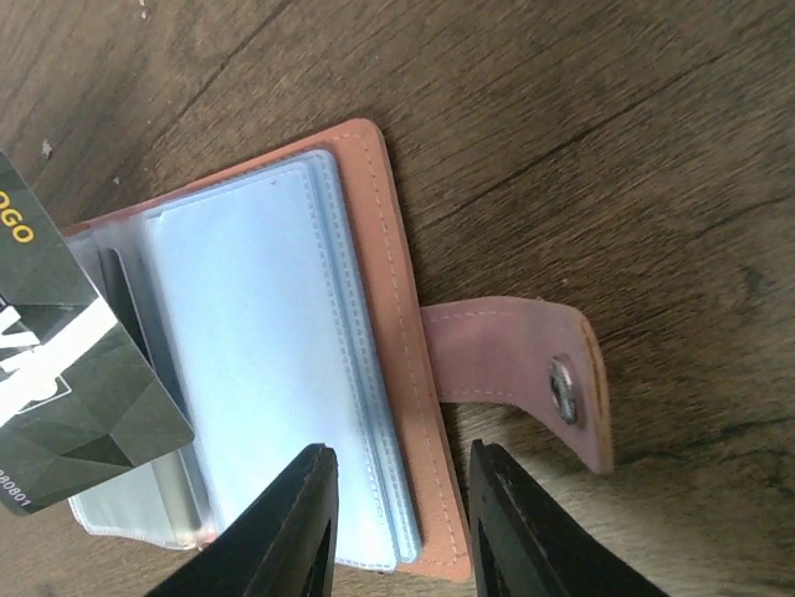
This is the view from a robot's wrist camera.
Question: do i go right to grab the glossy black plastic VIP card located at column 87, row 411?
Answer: No

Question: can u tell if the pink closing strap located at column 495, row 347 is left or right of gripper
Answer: Right

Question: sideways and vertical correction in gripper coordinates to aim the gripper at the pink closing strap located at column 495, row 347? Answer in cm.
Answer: 1.8 cm right; 2.2 cm up

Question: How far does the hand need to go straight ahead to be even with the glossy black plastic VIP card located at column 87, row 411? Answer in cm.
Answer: Approximately 2.7 cm

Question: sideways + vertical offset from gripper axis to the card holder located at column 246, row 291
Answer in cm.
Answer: 3.7 cm left; 2.4 cm up

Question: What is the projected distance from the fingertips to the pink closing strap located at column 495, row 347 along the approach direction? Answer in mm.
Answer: Approximately 11 mm

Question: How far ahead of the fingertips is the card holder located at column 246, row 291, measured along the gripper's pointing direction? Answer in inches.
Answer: Approximately 1.3 in

